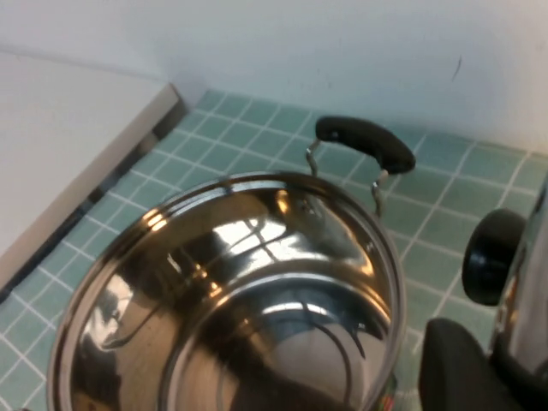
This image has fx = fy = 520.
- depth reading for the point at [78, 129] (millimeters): 832
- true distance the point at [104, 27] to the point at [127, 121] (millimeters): 149
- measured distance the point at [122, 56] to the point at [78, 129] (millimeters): 140
